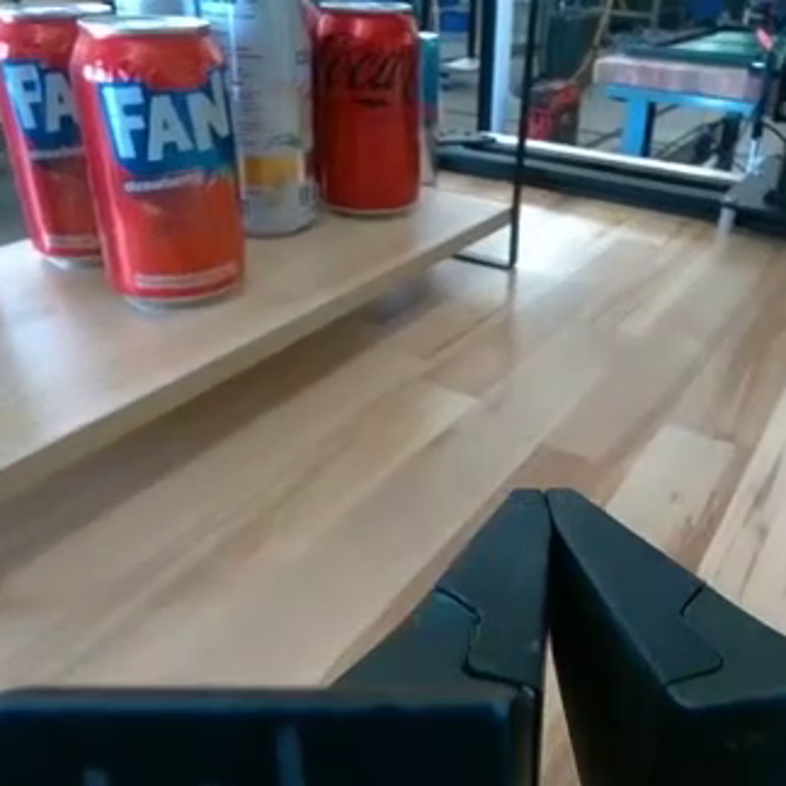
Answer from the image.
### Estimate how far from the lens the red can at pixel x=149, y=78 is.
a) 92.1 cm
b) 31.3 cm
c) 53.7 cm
b)

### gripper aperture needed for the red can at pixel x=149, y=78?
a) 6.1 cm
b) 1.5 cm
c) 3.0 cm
a)

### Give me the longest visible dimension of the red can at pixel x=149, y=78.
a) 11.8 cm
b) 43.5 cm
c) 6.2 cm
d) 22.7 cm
a)

